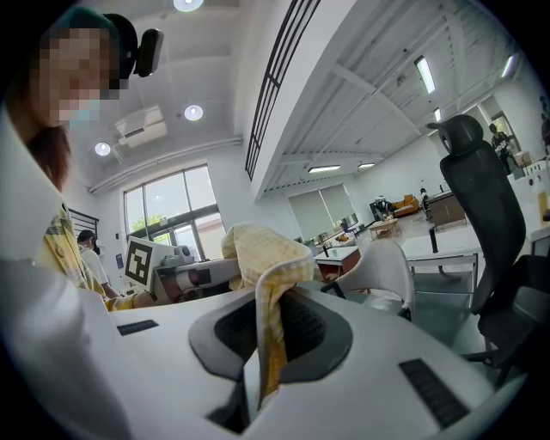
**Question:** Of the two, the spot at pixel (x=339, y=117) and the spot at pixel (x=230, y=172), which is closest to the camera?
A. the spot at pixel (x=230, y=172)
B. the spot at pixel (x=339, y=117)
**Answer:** B

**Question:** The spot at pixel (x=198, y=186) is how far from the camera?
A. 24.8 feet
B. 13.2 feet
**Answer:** B

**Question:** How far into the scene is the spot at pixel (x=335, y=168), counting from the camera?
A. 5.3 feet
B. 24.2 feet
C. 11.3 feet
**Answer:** C

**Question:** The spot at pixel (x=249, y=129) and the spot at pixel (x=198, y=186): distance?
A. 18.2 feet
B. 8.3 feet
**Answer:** B

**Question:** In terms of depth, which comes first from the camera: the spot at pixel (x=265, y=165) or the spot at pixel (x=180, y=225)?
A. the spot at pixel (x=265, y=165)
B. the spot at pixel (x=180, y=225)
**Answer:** A

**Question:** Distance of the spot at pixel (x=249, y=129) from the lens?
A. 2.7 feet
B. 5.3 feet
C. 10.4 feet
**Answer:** C

